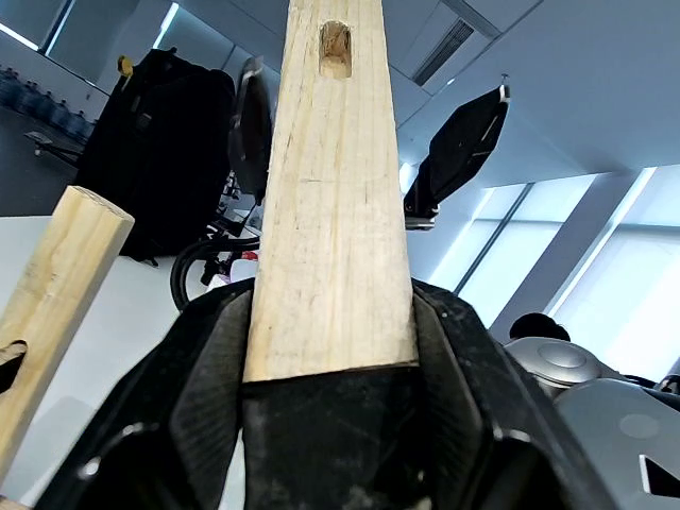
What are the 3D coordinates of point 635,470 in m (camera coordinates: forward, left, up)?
(0.155, -0.144, -0.097)

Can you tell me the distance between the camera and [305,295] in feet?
0.267

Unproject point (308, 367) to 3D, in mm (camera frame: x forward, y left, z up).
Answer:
(74, 7, -22)

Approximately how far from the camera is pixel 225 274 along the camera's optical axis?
2.560 feet

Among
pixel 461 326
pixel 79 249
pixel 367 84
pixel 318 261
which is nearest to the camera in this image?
pixel 461 326

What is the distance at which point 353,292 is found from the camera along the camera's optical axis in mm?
83

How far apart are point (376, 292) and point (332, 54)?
9.8 centimetres

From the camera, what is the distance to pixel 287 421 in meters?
0.070

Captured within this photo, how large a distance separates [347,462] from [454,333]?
0.035 m

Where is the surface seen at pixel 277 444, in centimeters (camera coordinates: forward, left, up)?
(6.8, 1.3, -3.6)

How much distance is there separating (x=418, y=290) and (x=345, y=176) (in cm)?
4.2

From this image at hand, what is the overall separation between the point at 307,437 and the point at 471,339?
0.040 meters

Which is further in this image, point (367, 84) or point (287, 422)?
point (367, 84)

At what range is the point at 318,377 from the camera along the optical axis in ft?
0.240

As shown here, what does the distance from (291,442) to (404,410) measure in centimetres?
2.5

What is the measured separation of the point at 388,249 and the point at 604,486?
2.46 inches

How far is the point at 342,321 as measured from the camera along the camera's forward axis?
7.9cm

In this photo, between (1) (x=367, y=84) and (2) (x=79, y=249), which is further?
(2) (x=79, y=249)

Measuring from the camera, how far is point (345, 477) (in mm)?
66

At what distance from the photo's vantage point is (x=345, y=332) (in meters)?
0.078

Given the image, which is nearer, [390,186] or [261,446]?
[261,446]

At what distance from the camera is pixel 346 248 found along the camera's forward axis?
8.9 centimetres

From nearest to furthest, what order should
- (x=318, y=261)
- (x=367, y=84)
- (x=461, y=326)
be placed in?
(x=461, y=326), (x=318, y=261), (x=367, y=84)
